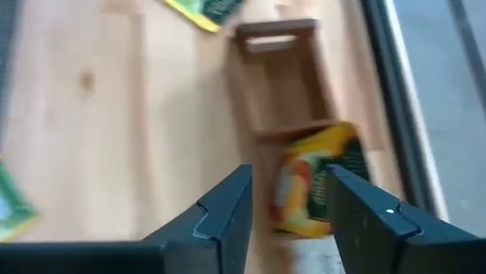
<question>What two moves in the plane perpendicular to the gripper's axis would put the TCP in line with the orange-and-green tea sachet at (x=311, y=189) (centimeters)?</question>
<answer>right by 2.1 / down by 5.7</answer>
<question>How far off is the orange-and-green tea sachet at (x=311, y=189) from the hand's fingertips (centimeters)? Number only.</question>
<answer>10.4</answer>
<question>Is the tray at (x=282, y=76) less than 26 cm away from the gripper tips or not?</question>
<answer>Yes</answer>
